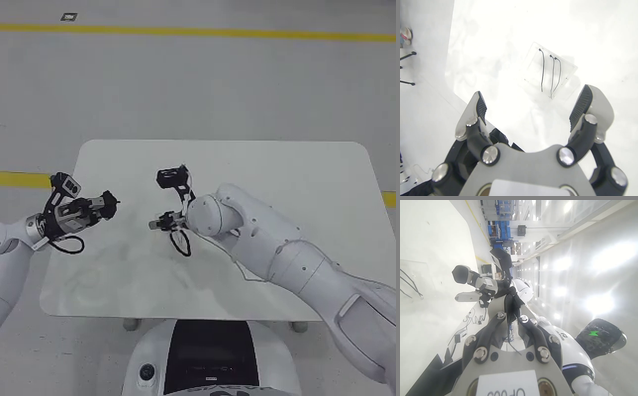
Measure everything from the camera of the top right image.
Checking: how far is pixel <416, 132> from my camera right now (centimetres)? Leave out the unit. 256.3
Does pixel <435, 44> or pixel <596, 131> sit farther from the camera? pixel <435, 44>
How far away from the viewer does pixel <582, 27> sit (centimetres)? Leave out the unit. 15.1
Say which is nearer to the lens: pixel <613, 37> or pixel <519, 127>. pixel <613, 37>
